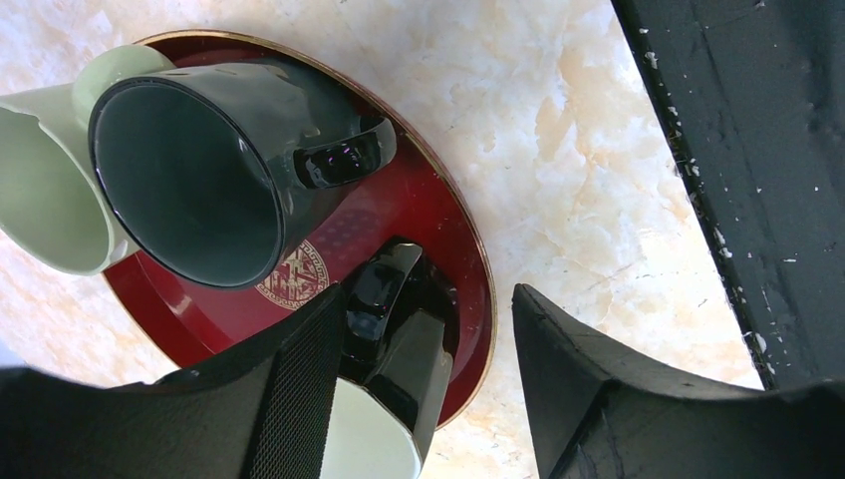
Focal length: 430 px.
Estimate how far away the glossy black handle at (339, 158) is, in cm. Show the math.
Real size ≈ 4.0 cm
Endpoints: (299, 180), (394, 131)
Apparent size = √((394 − 299)² + (180 − 131)²) = 107 px
Distance from the camera = focal length × real size ÷ apparent size = 430 × 4.0 ÷ 107 = 16.1 cm
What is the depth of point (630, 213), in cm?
21.1
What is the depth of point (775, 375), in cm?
22.8
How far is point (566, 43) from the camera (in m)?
0.184
